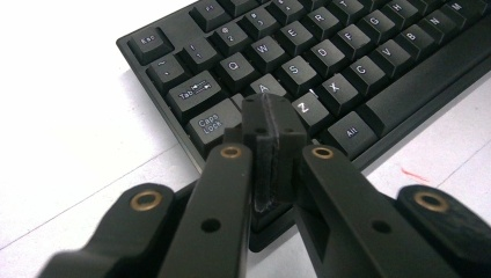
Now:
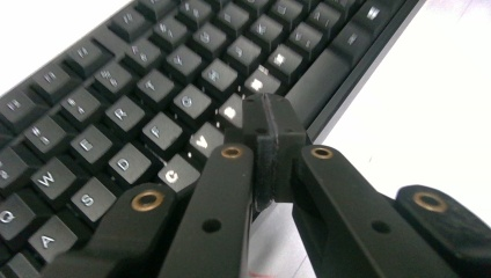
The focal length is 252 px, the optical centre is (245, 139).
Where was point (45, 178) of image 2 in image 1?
[261, 47]
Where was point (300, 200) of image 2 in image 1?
on the gripper
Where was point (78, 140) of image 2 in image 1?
[286, 28]
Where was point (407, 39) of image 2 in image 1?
out of view
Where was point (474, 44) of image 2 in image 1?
out of view
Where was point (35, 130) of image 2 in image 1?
[252, 14]
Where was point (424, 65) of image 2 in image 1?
out of view
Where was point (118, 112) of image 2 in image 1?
[318, 16]
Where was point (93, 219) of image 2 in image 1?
[298, 83]
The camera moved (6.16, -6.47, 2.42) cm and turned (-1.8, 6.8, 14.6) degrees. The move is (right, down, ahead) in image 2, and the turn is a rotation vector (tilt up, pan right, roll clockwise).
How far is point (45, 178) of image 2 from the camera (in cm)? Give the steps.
Same point in image 1: (261, 47)
Lens distortion: small
Without the rotation = (261, 47) rotated by (1.8, -6.8, -14.6) degrees = (206, 40)
Shift in x = 206 - 45 = 161 px
Pixels from centre = 206 - 245 = -39 px
Depth = (focal length × move right - pixels from centre × move ahead) / shift = (252 × 6.16 - (-39) × 2.42) / 161 = (1552.32 - (-94.38)) / 161 = 1646.7 / 161 = 10.2 cm
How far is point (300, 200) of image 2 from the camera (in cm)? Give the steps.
Same point in image 1: it moves with the camera, so can't triangulate
Depth by eye ≈ 7.7 cm
